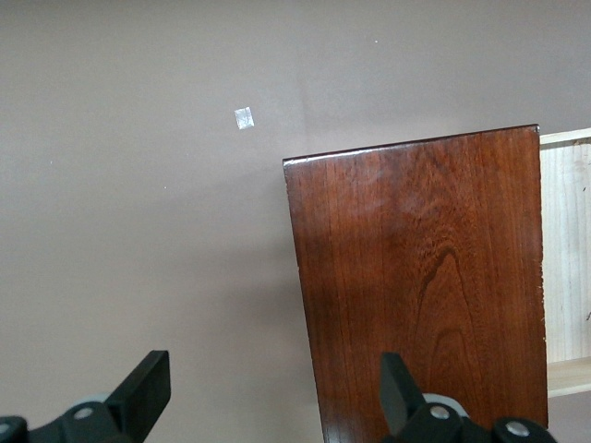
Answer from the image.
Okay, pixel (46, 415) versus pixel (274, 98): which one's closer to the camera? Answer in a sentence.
Between pixel (46, 415) and pixel (274, 98), the one more in the foreground is pixel (274, 98).
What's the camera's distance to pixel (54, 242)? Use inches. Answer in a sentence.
The range from the camera to pixel (54, 242) is 22.9 inches.
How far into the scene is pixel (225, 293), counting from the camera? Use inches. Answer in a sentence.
The range from the camera to pixel (225, 293) is 23.5 inches.
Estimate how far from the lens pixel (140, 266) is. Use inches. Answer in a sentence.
Pixel (140, 266) has a depth from the camera of 23.2 inches.
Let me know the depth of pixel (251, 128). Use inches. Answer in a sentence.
The camera sees pixel (251, 128) at a depth of 21.8 inches.
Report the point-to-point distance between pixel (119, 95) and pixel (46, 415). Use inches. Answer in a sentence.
The 3D distance between pixel (119, 95) and pixel (46, 415) comes to 22.5 inches.
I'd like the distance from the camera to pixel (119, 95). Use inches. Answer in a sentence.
The camera sees pixel (119, 95) at a depth of 21.5 inches.
